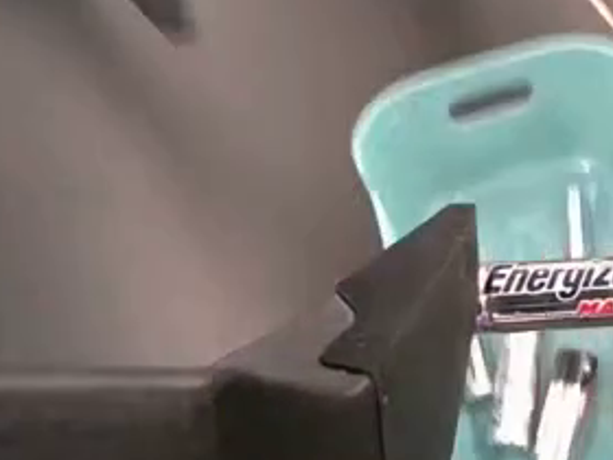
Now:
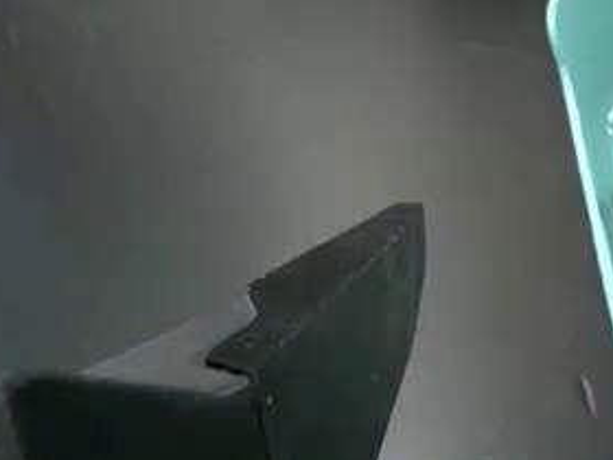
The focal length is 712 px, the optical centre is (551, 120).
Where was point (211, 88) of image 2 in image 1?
[40, 243]
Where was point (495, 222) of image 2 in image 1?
hidden
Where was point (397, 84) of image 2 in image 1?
[232, 218]
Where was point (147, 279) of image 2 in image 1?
out of view
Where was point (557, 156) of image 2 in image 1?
hidden
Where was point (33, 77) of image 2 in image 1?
out of view
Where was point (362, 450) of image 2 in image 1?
on the gripper
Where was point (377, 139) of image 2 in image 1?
[214, 273]
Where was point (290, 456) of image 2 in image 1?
on the gripper
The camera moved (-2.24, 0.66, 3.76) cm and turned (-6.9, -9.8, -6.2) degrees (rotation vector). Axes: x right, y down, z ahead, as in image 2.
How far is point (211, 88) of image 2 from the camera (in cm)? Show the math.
Match in image 1: (40, 243)
Lens distortion: too large to triangulate
Estimated depth: about 29.1 cm
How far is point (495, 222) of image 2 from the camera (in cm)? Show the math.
Match in image 1: hidden, so can't triangulate
Estimated depth: about 24.1 cm
